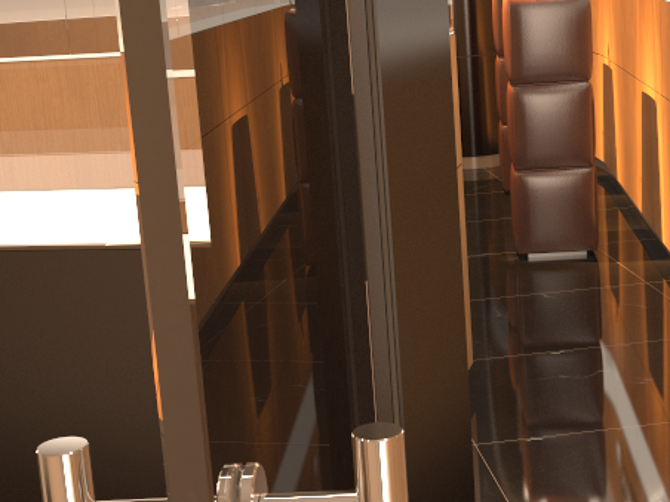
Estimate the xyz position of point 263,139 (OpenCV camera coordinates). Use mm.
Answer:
(-40, -63, 745)

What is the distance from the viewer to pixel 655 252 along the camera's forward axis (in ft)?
24.6

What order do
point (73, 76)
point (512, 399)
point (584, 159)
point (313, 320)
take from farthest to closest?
point (584, 159), point (512, 399), point (73, 76), point (313, 320)

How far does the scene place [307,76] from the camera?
3.20 feet

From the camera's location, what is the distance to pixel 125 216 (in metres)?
1.50

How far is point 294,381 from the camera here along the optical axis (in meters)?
0.82

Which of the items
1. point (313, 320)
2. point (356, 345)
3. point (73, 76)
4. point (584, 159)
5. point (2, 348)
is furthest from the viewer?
point (584, 159)

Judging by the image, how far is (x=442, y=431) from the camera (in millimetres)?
1668

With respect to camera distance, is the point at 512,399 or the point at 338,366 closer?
the point at 338,366

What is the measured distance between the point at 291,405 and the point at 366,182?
2.06ft

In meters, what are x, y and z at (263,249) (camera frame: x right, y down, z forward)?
(-0.04, 0.00, 0.72)

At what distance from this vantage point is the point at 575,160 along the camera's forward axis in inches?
291

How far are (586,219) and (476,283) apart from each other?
83 centimetres

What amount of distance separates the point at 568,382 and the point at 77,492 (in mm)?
4879

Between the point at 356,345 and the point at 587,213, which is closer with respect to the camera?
the point at 356,345

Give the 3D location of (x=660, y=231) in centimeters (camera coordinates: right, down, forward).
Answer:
(184, -11, 734)

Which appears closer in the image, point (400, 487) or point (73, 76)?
point (400, 487)

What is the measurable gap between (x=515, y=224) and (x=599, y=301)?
110 cm

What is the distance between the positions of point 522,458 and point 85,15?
11.3 feet

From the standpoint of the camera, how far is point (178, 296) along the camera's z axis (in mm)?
540

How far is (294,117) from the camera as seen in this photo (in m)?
0.89

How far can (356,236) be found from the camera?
133 centimetres

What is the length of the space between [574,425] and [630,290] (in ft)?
6.48
